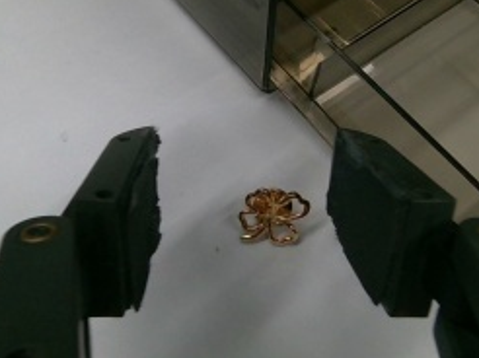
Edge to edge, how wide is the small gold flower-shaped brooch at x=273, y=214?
I'd say 1.6 centimetres.
